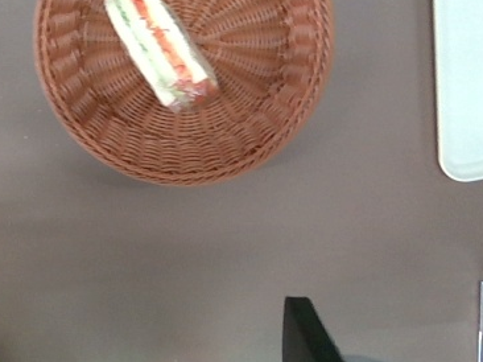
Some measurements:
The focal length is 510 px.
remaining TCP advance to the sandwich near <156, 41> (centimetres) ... 31.9
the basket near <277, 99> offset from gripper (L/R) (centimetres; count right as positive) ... +12.4
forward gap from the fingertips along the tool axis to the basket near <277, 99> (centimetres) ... 39.4
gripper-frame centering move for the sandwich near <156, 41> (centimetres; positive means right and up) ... -0.3, +9.0
